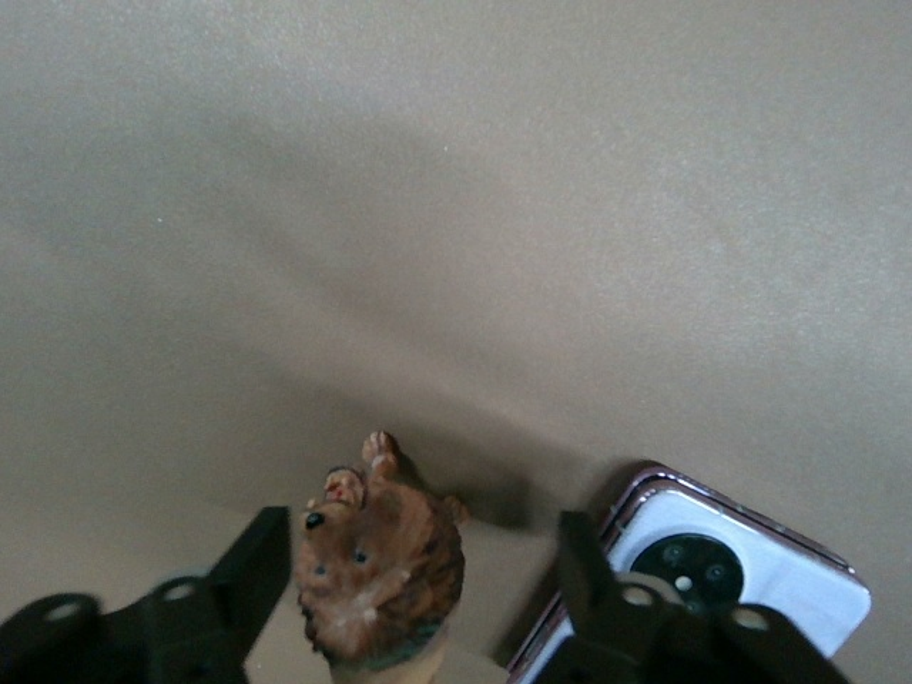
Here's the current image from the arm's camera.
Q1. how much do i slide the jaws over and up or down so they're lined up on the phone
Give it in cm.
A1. 7.8 cm right and 1.0 cm up

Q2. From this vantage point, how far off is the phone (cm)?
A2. 14.5 cm

